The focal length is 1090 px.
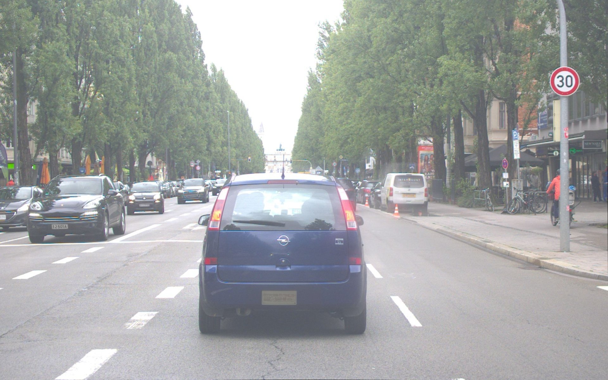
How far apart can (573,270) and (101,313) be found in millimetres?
8913

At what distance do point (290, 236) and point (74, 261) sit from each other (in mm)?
11434

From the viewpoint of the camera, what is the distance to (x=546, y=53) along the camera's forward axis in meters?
30.8

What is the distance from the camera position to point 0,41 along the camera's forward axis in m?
51.1

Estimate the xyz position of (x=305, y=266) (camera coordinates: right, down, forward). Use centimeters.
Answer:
(3, 73, 997)

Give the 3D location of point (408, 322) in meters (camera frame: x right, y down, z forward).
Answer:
(1.19, 1.50, 12.04)

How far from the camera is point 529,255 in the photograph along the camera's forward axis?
21618 millimetres

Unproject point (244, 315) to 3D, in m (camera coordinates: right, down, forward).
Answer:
(-0.53, 1.18, 10.02)

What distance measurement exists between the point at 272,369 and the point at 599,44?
78.7ft

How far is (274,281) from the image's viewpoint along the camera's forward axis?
992 centimetres

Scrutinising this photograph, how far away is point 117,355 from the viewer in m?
9.61

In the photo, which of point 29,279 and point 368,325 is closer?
point 368,325

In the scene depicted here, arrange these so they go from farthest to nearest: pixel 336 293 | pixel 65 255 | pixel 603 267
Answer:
pixel 65 255, pixel 603 267, pixel 336 293

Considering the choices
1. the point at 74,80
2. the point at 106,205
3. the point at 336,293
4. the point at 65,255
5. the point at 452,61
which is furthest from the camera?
the point at 74,80

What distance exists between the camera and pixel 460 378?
863 cm

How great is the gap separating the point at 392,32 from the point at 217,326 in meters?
53.7

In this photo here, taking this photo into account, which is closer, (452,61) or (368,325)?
(368,325)

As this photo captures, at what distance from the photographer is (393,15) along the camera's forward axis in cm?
7165

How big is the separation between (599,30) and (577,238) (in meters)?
7.28

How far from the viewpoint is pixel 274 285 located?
9964 millimetres

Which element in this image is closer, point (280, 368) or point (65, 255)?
point (280, 368)

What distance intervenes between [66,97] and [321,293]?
61259mm

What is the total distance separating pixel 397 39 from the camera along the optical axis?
62.1 m
